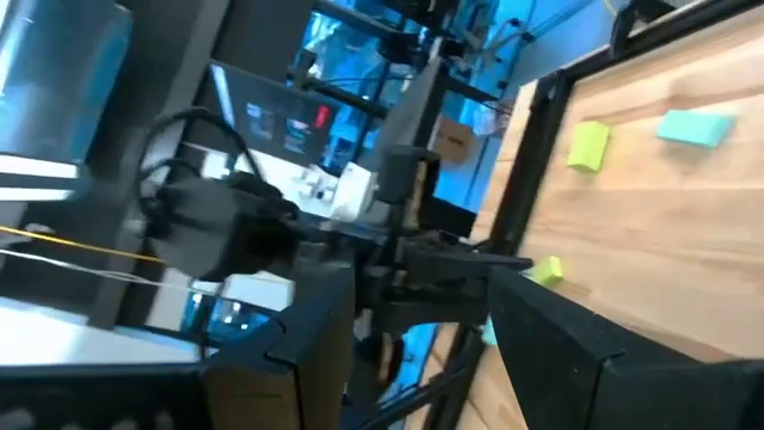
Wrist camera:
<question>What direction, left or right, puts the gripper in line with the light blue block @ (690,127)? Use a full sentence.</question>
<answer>To line up with the light blue block @ (690,127), the gripper must shift right.</answer>
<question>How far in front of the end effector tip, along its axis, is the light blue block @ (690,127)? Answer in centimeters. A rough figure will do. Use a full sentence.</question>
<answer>Projected onto the approach axis, the distance from the fingertips to the light blue block @ (690,127) comes to 29 cm.</answer>
